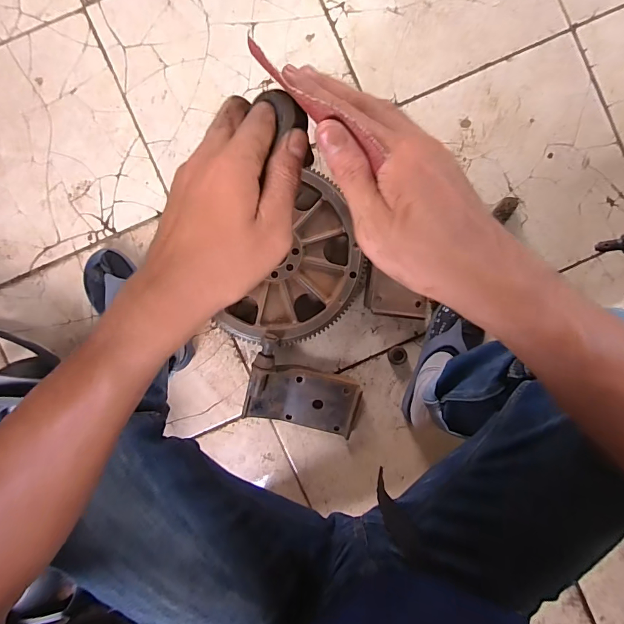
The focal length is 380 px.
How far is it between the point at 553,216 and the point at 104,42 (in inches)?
35.20

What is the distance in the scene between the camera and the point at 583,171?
72.0cm

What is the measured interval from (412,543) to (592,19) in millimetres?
937

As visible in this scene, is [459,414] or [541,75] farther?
[541,75]

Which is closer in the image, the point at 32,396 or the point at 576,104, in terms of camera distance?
the point at 32,396

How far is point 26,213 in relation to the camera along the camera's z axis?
2.343ft

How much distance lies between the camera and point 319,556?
42.1 centimetres

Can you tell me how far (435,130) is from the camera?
2.354ft

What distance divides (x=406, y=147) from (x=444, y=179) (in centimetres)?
2.5

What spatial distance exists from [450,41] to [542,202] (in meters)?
0.341

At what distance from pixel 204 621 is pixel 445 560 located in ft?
0.778

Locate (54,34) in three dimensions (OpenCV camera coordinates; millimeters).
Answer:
(-472, -510, 706)

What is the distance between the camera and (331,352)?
2.365ft

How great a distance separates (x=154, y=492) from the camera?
280 mm

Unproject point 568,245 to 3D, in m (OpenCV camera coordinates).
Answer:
(0.485, -0.126, 0.728)

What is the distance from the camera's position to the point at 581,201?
0.725m

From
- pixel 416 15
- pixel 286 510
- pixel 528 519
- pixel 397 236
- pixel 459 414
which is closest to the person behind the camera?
pixel 397 236

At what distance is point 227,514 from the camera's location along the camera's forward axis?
345 millimetres

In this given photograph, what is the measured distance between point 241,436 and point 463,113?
2.391 feet

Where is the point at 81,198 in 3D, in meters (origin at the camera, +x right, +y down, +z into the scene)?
(-0.431, -0.212, 0.720)

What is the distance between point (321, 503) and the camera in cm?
72.1

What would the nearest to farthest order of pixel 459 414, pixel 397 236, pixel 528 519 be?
pixel 397 236 → pixel 528 519 → pixel 459 414

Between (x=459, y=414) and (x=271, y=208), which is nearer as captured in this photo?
(x=271, y=208)
